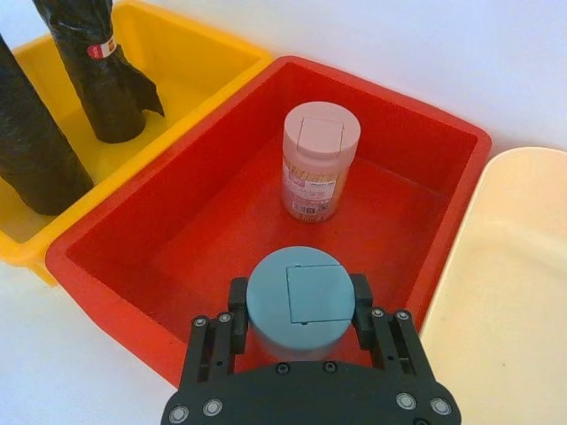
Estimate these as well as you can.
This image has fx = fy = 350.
Less than 20 inches between the lens and the spot at pixel (466, 235)? (yes/no)
yes
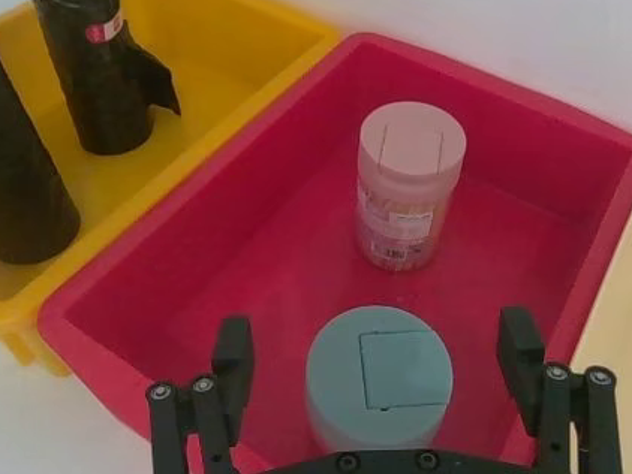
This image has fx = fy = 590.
Less than 8 inches between the lens and the spot at pixel (453, 407)? (yes/no)
no
